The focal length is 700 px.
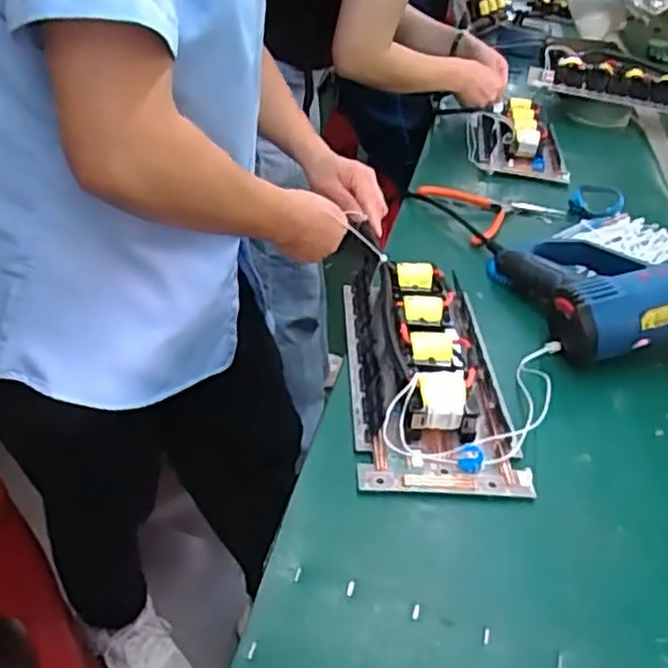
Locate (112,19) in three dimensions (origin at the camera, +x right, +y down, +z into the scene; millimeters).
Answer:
(-134, -190, 406)

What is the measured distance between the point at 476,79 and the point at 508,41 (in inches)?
23.77

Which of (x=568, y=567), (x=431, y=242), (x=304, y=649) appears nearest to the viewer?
(x=304, y=649)

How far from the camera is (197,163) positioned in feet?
1.712

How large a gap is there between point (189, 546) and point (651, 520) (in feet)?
3.318

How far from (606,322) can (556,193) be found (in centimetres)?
42.0

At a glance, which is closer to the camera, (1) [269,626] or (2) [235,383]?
(1) [269,626]

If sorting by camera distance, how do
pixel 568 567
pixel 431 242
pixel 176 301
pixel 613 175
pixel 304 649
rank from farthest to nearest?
1. pixel 613 175
2. pixel 431 242
3. pixel 176 301
4. pixel 568 567
5. pixel 304 649

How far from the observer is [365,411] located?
0.626 metres

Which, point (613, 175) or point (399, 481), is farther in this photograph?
point (613, 175)

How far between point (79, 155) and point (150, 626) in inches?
35.37

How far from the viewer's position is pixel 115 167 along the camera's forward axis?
0.487 metres

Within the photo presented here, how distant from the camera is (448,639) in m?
0.483

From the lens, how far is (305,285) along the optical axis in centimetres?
131.8

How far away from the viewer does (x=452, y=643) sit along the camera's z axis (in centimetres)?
48.2

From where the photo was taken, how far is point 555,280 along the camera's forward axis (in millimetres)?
760

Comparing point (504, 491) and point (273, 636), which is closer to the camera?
point (273, 636)

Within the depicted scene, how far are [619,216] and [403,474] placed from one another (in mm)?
597

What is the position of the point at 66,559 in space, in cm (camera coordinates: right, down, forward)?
(-36.5, 30.3, 100.4)

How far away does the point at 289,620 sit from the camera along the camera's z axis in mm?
480

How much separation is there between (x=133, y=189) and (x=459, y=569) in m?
0.358

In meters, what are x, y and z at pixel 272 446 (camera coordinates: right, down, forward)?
(-0.081, 0.144, 0.947)

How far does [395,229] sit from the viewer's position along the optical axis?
3.152 ft
